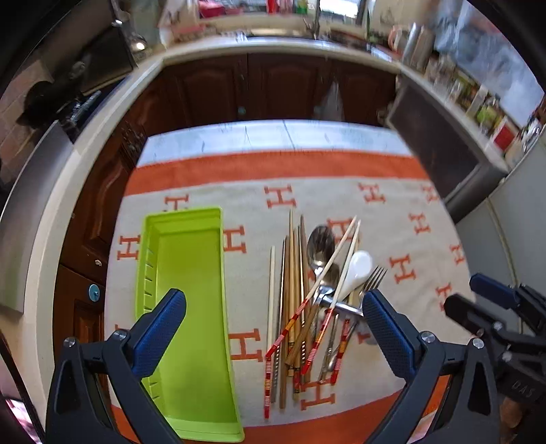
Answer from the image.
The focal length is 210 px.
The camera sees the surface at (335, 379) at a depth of 212 millimetres.
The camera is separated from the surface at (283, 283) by 272 millimetres.
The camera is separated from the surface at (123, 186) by 451 millimetres.
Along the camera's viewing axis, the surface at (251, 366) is 222 millimetres out.
